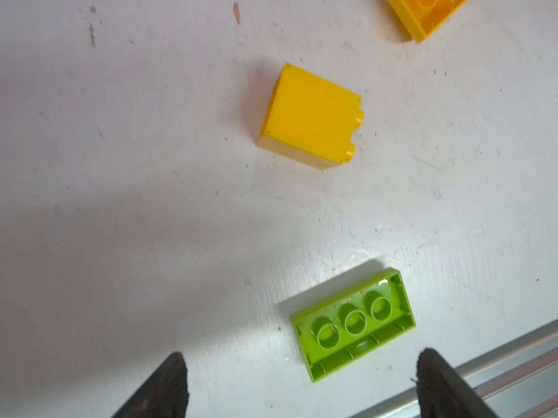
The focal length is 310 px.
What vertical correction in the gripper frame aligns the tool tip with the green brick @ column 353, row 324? It's 4.7 cm down in the gripper's frame.
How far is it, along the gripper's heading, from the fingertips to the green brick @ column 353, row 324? 6.0 cm ahead.
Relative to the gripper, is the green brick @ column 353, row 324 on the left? Nope.
